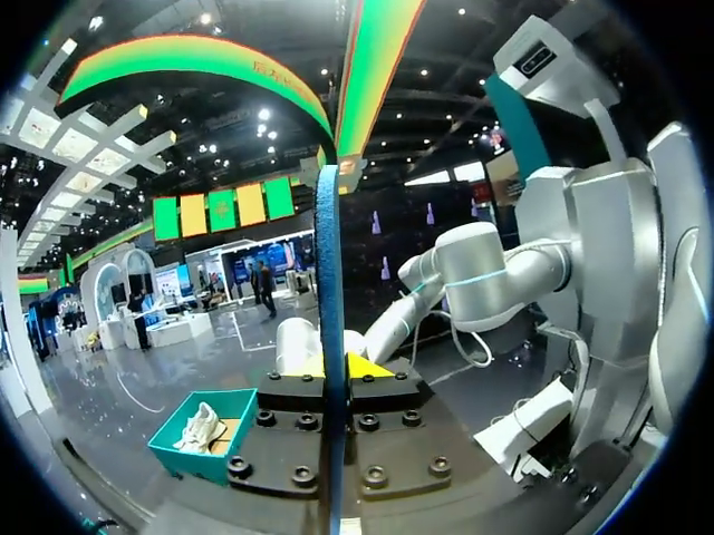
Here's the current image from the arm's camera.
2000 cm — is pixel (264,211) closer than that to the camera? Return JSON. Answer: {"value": true}
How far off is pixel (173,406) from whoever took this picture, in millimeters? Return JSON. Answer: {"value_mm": 1814}
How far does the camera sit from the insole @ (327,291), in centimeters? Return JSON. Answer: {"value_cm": 9.1}
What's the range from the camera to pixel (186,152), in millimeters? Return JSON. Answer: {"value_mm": 5135}
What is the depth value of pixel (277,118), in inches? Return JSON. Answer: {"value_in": 203.3}
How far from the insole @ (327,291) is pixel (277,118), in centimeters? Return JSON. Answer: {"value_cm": 664.8}
